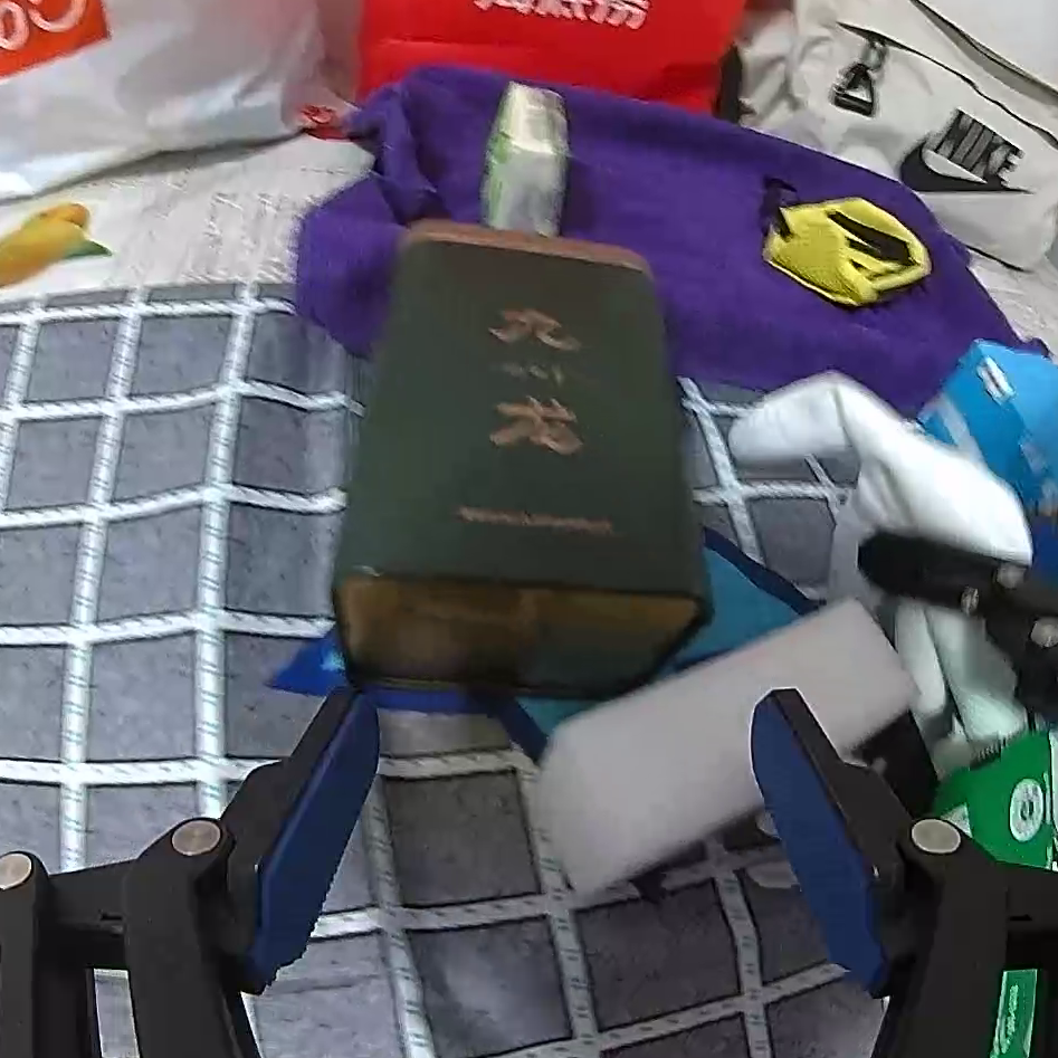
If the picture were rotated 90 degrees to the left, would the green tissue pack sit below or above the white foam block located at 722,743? below
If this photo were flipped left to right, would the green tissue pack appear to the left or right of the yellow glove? right
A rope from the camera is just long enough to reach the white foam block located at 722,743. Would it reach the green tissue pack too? no
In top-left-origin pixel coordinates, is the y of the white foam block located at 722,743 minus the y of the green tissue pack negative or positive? positive
